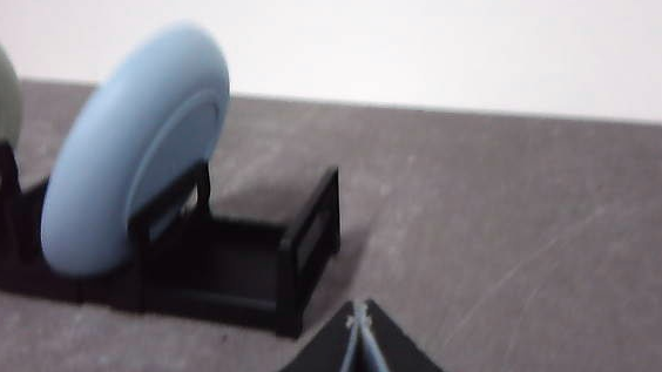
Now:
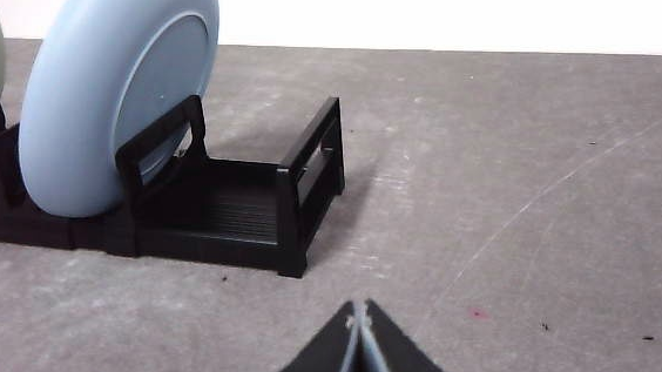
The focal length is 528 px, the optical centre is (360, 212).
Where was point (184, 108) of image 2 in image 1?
[193, 174]
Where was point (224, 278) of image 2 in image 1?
[224, 338]
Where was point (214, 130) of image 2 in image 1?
[216, 185]
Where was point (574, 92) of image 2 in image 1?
[558, 157]
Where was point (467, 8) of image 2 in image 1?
[460, 72]
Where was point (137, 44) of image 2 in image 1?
[158, 123]
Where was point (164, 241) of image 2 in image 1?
[169, 300]
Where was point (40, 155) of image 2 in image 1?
[61, 224]
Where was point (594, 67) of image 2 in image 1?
[578, 132]
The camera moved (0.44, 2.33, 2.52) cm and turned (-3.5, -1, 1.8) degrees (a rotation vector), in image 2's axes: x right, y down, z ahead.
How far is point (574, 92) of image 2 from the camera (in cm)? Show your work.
Match in image 1: (558, 157)
Lens distortion: small
With the camera's turn undone = (558, 157) rotated by (3.5, 1, -1.8) degrees = (568, 117)
Disparity in y = 117 - 92 = 25 px
Pixels from centre = 117 - 212 = -95 px
Depth = (focal length * move down - pixels from centre * move ahead) / disparity = (528 * 2.33 - (-95) * 2.52) / 25 = (1230.24 - (-239.4)) / 25 = 1469.64 / 25 = 58.8 cm
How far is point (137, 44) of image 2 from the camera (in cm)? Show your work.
Match in image 1: (158, 123)
Lens distortion: small
With the camera's turn undone = (158, 123) rotated by (3.5, 1, -1.8) degrees = (163, 96)
Disparity in y = 96 - 44 = 52 px
Pixels from centre = 96 - 212 = -116 px
Depth = (focal length * move down - pixels from centre * move ahead) / disparity = (528 * 2.33 - (-116) * 2.52) / 52 = (1230.24 - (-292.32)) / 52 = 1522.56 / 52 = 29.3 cm
